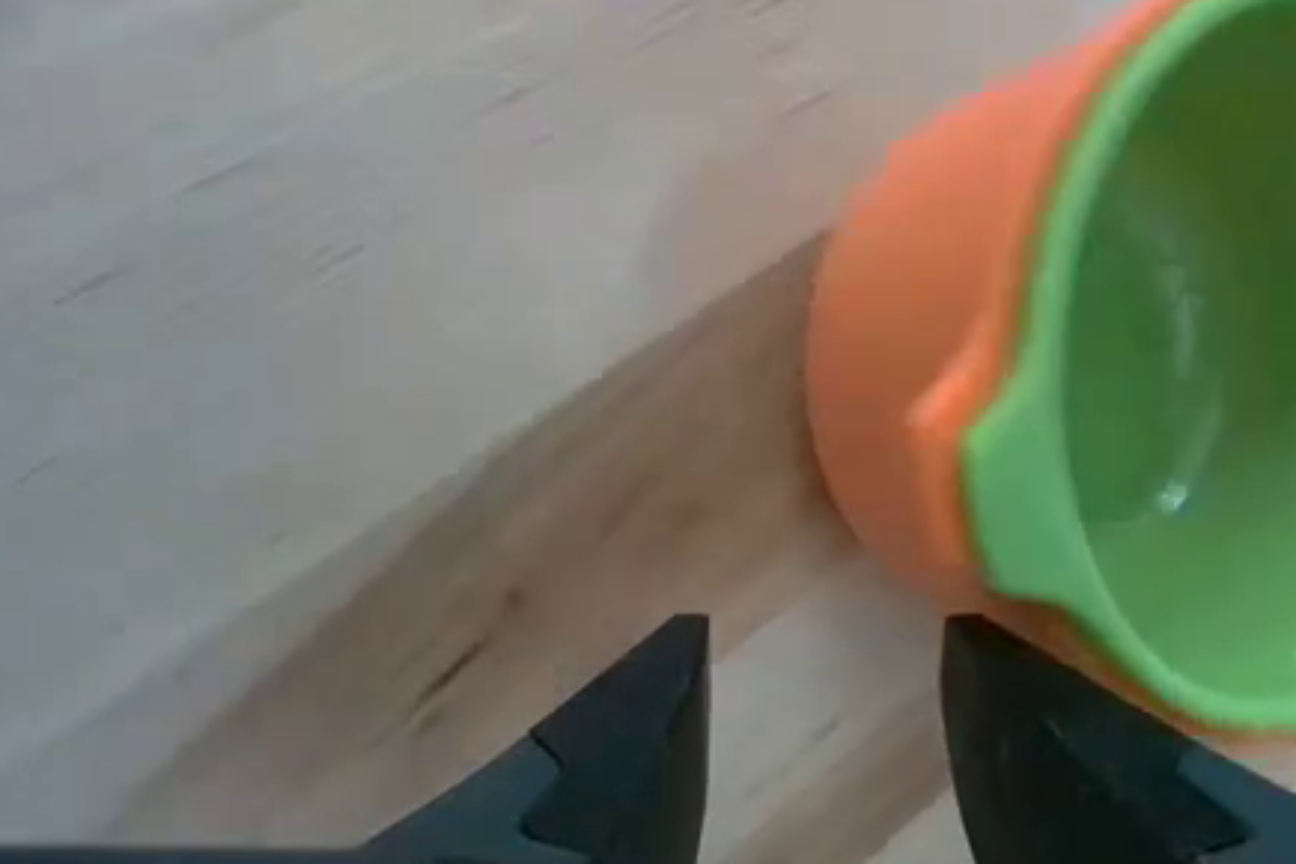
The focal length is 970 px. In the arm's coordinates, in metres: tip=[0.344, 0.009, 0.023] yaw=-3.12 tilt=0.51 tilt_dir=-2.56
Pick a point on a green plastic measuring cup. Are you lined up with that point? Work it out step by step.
Green plastic measuring cup: at (1282, 338)
Going straight down, the gripper lands at: (725, 608)
Error right in the picture ≈ 0.071 m
Error up in the picture ≈ 0.037 m
Picture right, in the arm's axes = (cos(yaw), sin(yaw)) = (cos(-3.12), sin(-3.12)) = (-1.000, -0.022)
Picture up, in the arm's axes = (-sin(yaw), cos(yaw)) = (0.022, -1.000)
Move = error right × picture right + error up × picture up = 0.071 × (-1.000, -0.022) + 0.037 × (0.022, -1.000) = (-0.070, -0.039) m
New position = tip + move = (0.344, 0.009) + (-0.070, -0.039) = (0.274, -0.030) m
Distance to move = √((-0.070)² + (-0.039)²) = 0.080 m
Lined up (within 0.02 m)? 0.080 ≥ 0.02, so no
